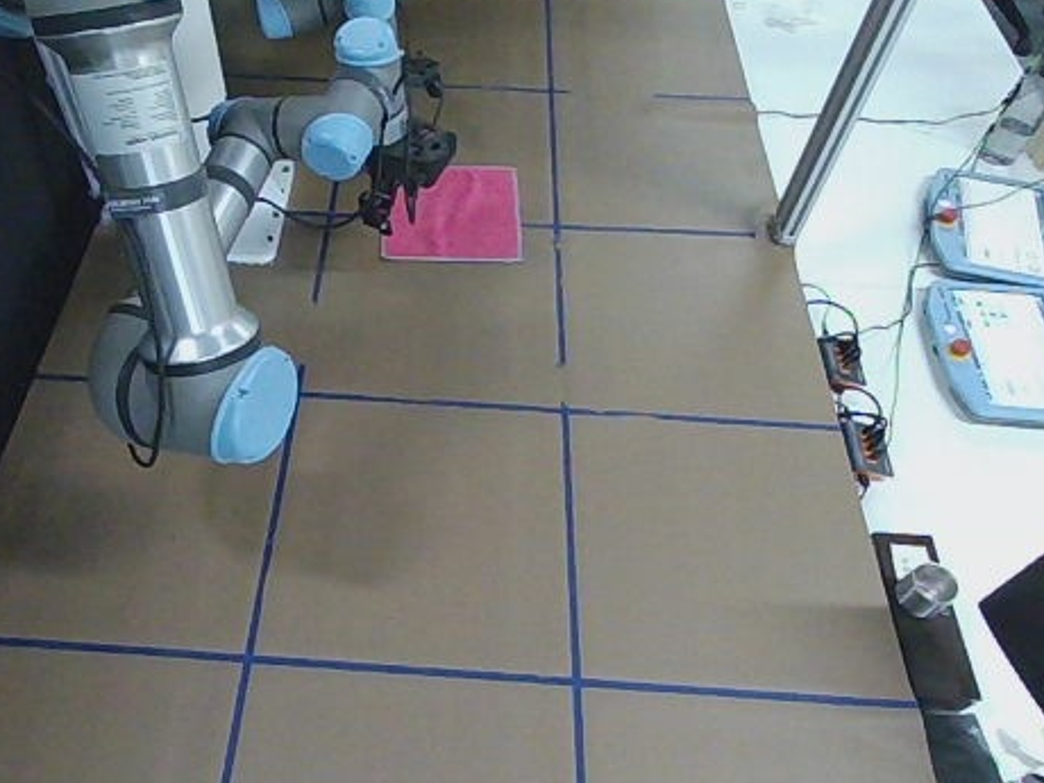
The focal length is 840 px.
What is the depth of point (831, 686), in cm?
100.5
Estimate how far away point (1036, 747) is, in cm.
104.4
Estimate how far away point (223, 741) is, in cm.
97.0
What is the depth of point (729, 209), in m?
1.501
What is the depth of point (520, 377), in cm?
127.3
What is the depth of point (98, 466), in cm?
118.3
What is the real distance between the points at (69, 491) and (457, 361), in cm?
59.1
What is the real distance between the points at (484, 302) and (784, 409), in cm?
48.1
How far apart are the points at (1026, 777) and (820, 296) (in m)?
0.817
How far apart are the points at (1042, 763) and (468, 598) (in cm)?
73.9
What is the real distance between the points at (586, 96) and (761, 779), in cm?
130.3
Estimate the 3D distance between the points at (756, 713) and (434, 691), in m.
0.380
